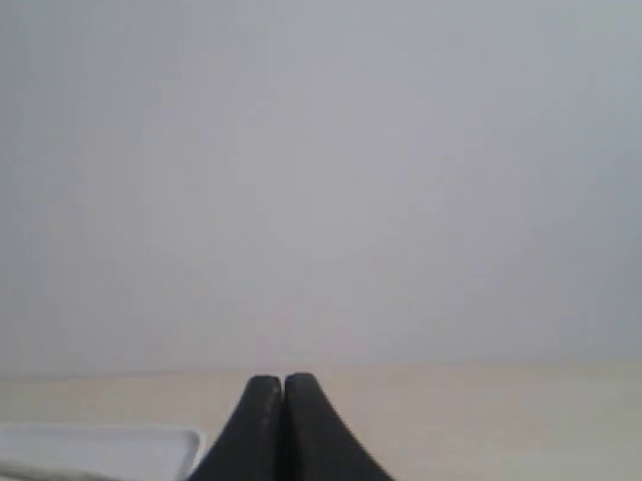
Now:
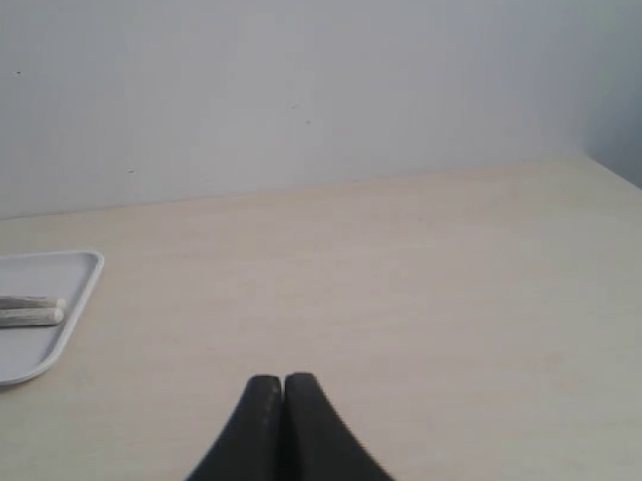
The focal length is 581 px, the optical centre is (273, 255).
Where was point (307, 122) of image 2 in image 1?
[410, 313]
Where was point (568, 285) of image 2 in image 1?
out of view
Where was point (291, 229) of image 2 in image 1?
[390, 425]
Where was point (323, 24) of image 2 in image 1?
[430, 229]
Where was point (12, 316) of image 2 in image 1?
out of view
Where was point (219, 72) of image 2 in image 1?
[328, 265]
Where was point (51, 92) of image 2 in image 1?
[175, 274]
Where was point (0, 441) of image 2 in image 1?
out of view
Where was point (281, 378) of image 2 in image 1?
on the gripper
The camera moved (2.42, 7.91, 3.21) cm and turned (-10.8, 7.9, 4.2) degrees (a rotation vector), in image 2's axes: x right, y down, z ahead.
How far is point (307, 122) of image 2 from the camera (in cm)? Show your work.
Same point in image 1: (410, 313)
Lens distortion: small
With the camera's turn undone = (410, 313) rotated by (10.8, -7.9, -4.2) degrees = (327, 196)
Parallax in y = 196 − 122 = 74 px
Pixels from centre = 196 − 255 = -59 px
Depth = (focal length × move down − pixels from centre × move ahead) ÷ parallax = (581 × 7.91 − (-59) × 3.21) ÷ 74 = (4595.71 − (-189.39)) ÷ 74 = 4785.1 ÷ 74 = 64.7 cm
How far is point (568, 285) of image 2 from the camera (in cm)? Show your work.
Same point in image 1: out of view, so can't triangulate
Estimated depth ≈ 48.1 cm
